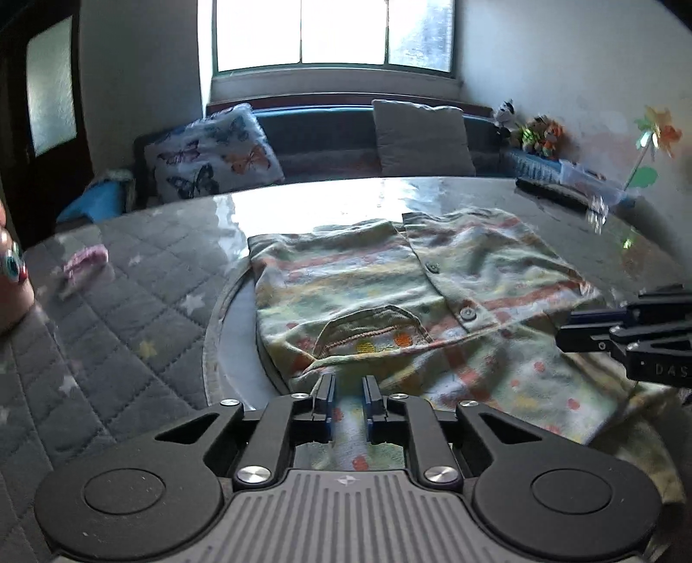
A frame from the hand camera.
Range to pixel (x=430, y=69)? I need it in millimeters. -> 2228
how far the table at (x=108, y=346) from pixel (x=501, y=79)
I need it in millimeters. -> 2743
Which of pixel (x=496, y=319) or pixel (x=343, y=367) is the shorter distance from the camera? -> pixel (x=343, y=367)
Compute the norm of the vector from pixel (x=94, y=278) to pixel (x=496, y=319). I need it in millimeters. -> 415
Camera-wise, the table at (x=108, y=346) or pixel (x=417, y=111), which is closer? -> table at (x=108, y=346)
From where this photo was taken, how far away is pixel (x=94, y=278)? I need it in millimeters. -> 285
